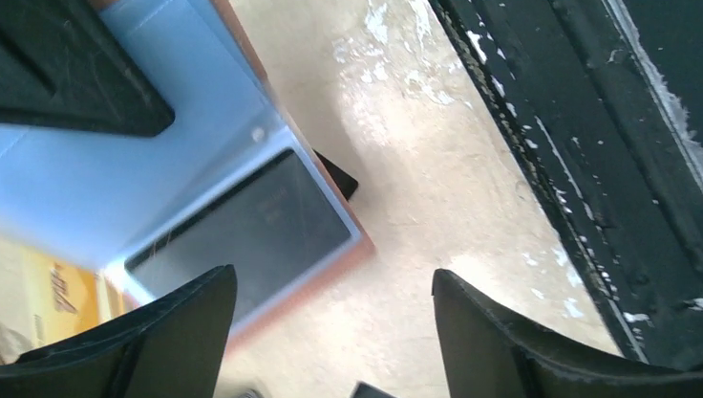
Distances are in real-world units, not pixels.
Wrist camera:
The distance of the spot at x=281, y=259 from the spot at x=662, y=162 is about 7.5 in.
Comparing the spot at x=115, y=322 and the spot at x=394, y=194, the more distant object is the spot at x=394, y=194.
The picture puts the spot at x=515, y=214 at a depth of 8.8 in.
